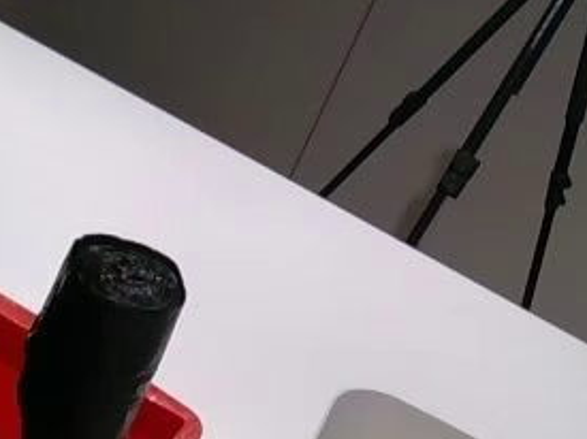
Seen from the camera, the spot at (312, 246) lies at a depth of 34.4 inches.
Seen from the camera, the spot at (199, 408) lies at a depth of 23.0 inches.
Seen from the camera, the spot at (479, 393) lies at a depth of 30.4 inches.
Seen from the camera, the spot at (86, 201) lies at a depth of 29.8 inches.
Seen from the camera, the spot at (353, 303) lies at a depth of 31.8 inches.
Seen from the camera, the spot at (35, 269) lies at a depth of 25.6 inches.
